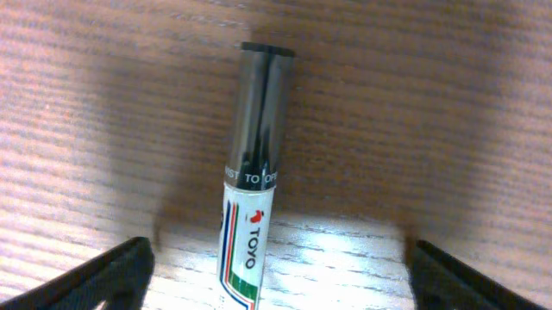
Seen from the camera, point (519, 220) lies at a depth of 92 mm.
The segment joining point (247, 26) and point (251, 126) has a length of 30 mm.
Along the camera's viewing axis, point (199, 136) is 89 mm out.
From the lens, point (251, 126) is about 74 mm away.
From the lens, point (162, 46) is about 83 mm away.
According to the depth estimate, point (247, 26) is 80 mm from the camera.
